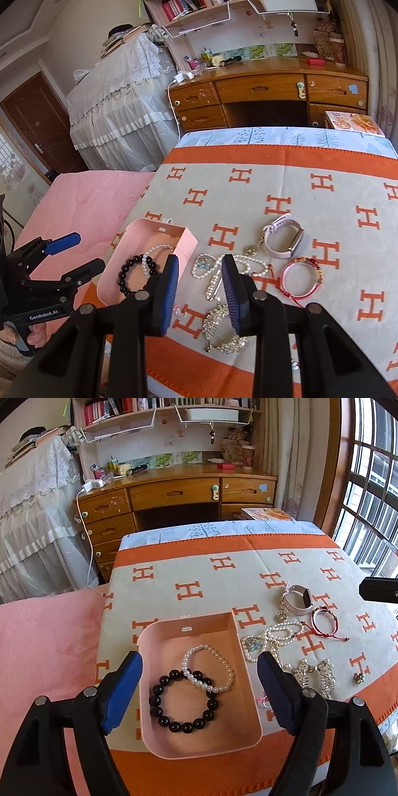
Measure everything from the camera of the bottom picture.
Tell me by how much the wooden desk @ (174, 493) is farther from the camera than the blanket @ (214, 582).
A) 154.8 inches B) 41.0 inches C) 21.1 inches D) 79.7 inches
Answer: C)
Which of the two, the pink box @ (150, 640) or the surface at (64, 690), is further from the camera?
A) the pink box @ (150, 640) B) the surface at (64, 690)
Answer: B)
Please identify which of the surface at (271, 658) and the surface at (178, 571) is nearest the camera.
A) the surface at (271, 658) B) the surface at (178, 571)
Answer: A)
